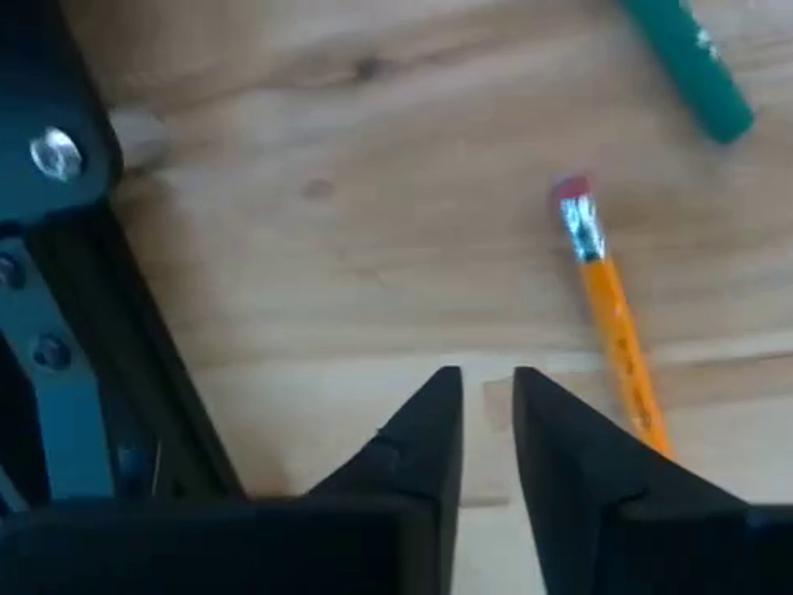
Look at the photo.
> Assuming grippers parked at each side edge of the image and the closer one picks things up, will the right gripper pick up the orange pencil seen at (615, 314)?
Yes
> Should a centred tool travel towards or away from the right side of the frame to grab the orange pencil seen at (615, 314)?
Towards
